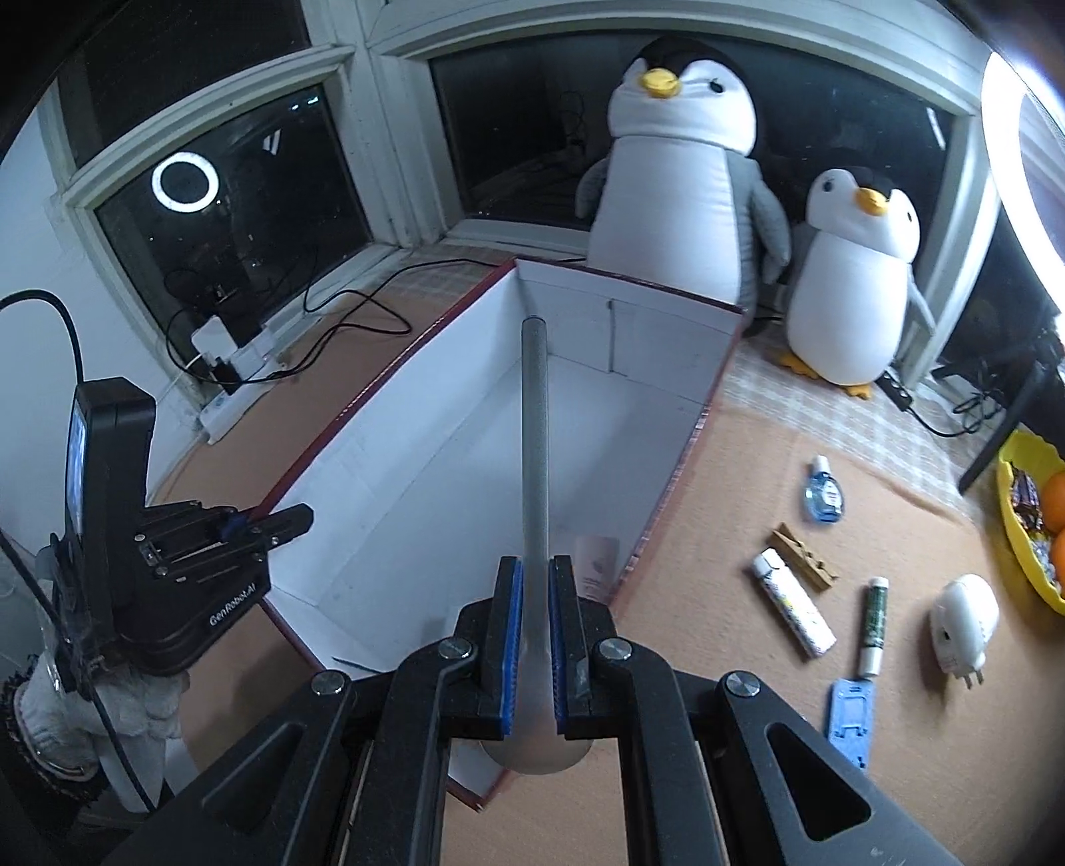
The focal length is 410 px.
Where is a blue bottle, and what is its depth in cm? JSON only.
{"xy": [823, 491], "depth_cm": 24.7}
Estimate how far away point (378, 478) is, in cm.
27.9
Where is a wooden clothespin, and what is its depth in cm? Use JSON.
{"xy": [793, 551], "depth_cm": 23.4}
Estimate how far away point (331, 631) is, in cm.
23.0
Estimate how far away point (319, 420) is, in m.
0.38
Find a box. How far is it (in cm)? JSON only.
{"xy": [412, 482], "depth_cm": 31.4}
